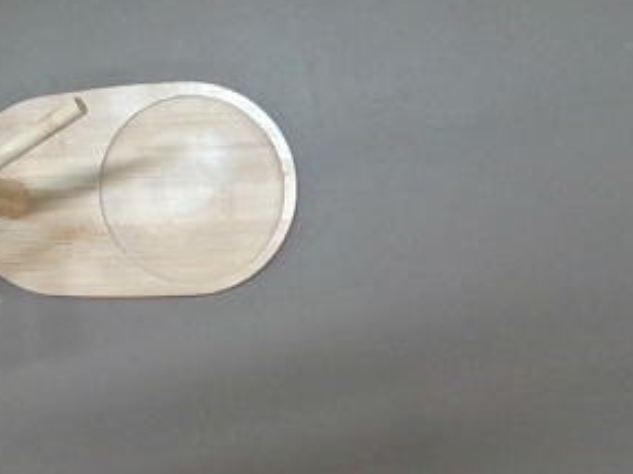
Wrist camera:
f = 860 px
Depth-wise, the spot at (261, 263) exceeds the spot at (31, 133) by 0.126 metres.
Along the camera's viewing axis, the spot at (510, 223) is 0.579 metres out.
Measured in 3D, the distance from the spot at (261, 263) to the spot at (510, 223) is 0.166 metres.
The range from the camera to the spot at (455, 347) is 0.578 metres.
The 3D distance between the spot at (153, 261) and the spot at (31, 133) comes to 0.148 metres.
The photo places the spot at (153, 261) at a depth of 0.561 metres.
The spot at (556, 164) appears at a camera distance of 0.581 metres.
